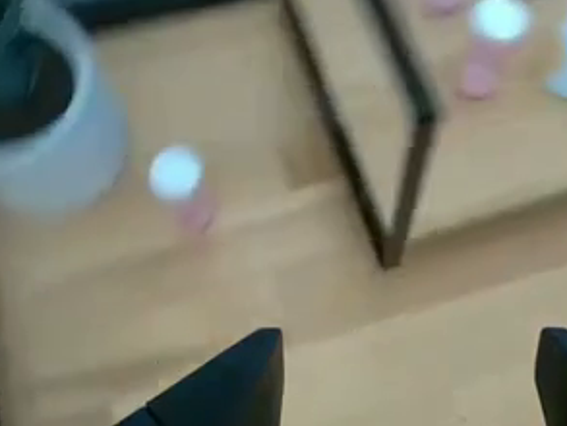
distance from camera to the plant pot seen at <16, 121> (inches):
14
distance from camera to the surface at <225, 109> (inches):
17
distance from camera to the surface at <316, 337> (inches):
14
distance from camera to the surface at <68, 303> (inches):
15
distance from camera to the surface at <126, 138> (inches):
16
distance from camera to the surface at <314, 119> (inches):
17
